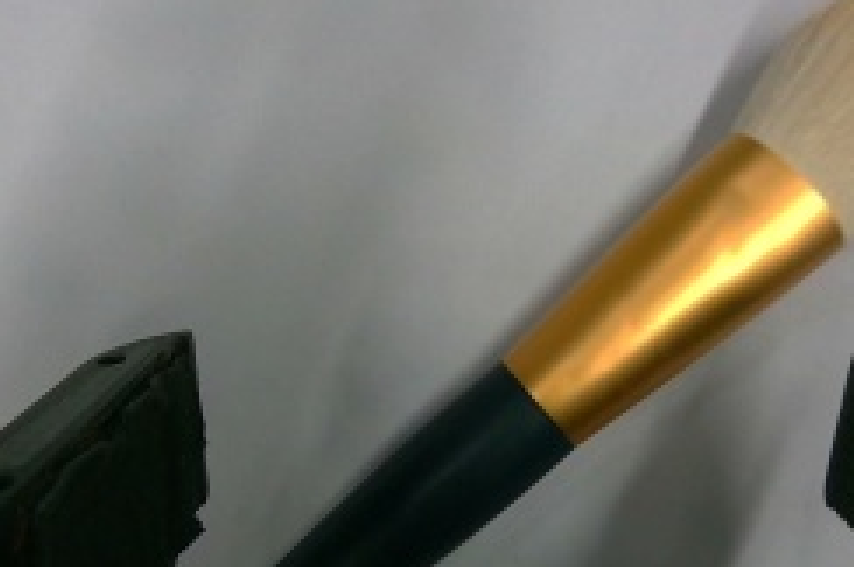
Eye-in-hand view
the gold ferrule real-world length ... 4.5 cm
breadth of the gold ferrule ... 1.9 cm
